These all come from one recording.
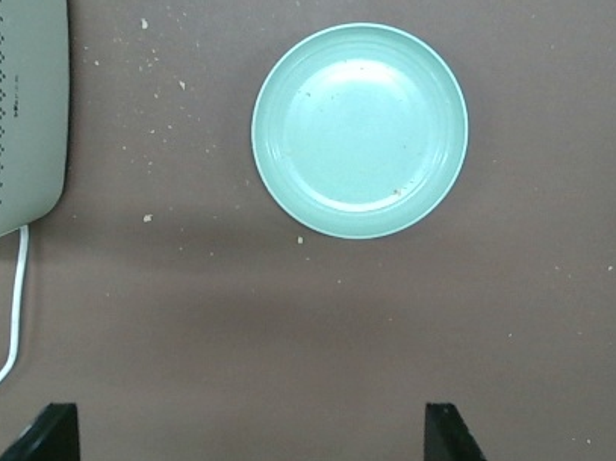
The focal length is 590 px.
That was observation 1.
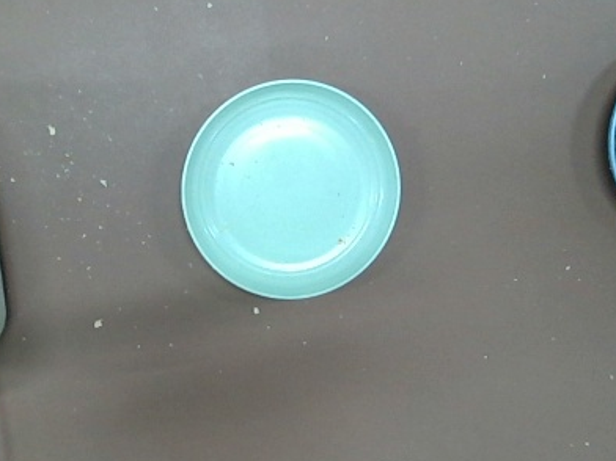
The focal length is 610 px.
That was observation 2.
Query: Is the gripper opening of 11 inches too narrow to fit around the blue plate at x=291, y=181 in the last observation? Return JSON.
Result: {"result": false}
